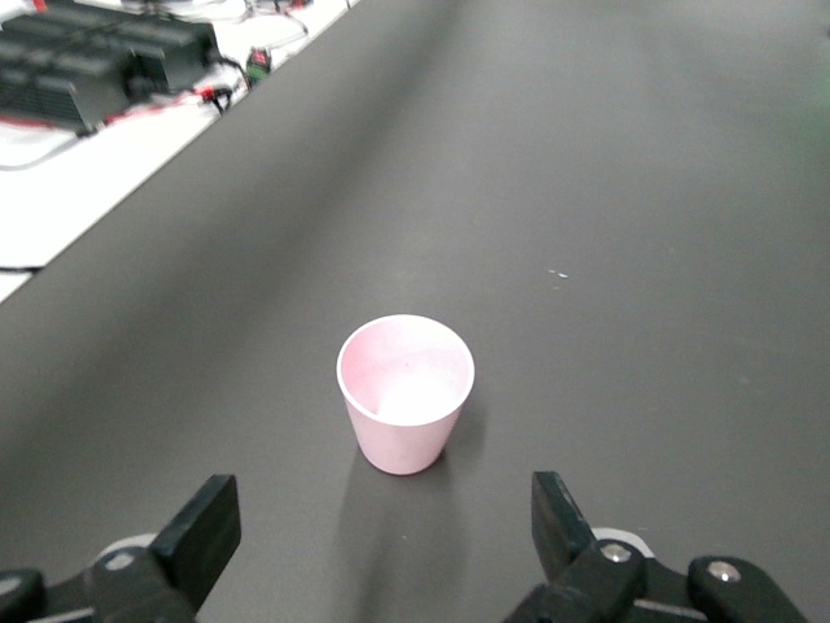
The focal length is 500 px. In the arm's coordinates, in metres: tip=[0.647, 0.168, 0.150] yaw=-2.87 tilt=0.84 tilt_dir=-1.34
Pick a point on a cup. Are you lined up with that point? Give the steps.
Cup: at (405, 392)
Spot straight below the gripper: (390, 613)
Gap right in the image ≈ 0.006 m
Gap up in the image ≈ 0.129 m
Image right, in the arm's axes = (cos(yaw), sin(yaw)) = (cos(-2.87), sin(-2.87)) = (-0.963, -0.268)
Image up, in the arm's axes = (-sin(yaw), cos(yaw)) = (0.268, -0.963)
Move = gap right × image right + gap up × image up = 0.006 × (-0.963, -0.268) + 0.129 × (0.268, -0.963) = (0.029, -0.126) m
New position = tip + move = (0.647, 0.168) + (0.029, -0.126) = (0.676, 0.042) m
Length of the move = √(0.029² + (-0.126)²) = 0.129 m
Lined up (within 0.02 m)? 0.129 ≥ 0.02, so no
